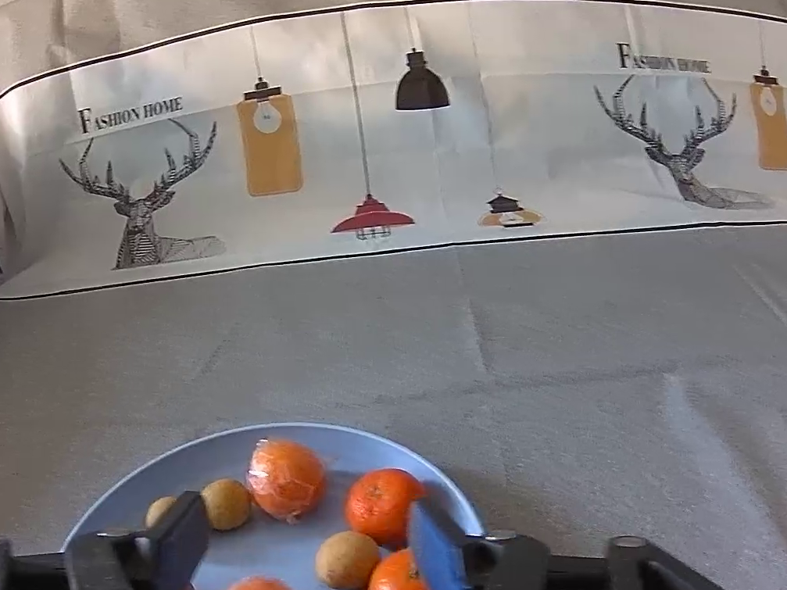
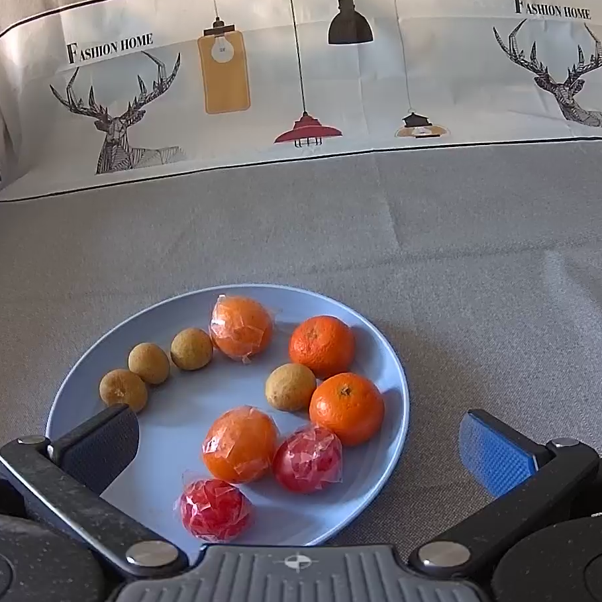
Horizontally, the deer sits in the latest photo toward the left.
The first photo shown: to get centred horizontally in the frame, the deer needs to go left.
